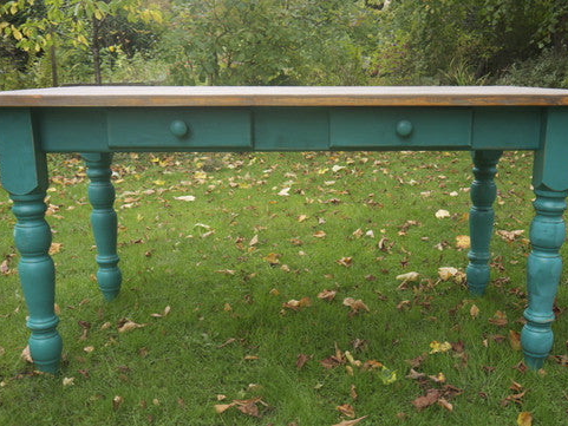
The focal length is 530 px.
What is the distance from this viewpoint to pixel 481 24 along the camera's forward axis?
28.7 ft

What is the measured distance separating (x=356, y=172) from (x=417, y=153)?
121cm

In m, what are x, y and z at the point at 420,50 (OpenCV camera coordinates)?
(2.59, -3.08, 9.91)

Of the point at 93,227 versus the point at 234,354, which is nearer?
the point at 234,354

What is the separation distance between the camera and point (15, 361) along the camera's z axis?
2285mm

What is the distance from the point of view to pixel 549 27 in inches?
268

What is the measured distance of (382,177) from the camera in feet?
17.3

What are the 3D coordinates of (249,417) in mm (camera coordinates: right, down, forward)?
(-125, 744, 1923)

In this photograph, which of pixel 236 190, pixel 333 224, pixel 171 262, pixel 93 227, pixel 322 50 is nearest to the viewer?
pixel 93 227

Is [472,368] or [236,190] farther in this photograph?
[236,190]

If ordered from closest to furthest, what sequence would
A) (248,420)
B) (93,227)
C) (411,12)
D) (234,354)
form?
1. (248,420)
2. (234,354)
3. (93,227)
4. (411,12)

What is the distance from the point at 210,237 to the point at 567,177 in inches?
97.6

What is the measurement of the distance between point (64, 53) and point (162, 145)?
781 centimetres

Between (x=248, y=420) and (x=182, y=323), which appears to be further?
(x=182, y=323)

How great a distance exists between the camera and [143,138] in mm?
1966

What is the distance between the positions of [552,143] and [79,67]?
30.4 ft

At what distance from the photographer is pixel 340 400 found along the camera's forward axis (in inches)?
78.5

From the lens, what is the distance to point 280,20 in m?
6.27

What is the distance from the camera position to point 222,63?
6.73 m

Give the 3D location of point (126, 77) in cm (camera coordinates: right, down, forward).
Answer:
(-288, -250, 974)

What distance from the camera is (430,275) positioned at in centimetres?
304

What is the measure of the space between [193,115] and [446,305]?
1597mm

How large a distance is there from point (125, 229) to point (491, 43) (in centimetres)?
834
